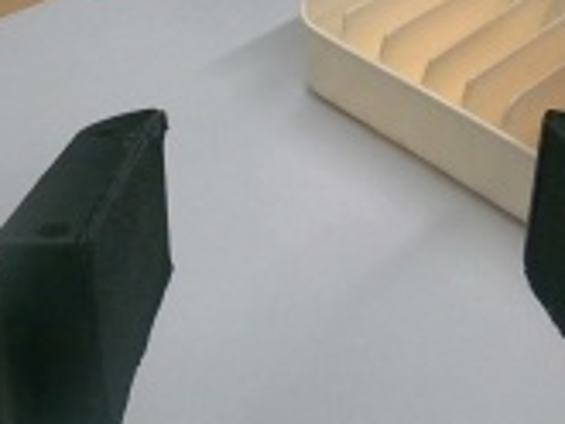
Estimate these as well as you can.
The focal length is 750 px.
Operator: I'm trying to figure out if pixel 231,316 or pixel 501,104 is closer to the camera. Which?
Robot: Out of pixel 231,316 and pixel 501,104, closest to the camera is pixel 231,316.
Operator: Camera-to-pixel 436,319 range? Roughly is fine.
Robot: In camera coordinates, pixel 436,319 has a depth of 0.33 m.
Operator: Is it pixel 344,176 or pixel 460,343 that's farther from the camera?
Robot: Of pixel 344,176 and pixel 460,343, the one sitting further away is pixel 344,176.
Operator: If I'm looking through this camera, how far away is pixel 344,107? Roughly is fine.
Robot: From the viewpoint of this photo, pixel 344,107 is 0.42 m away.
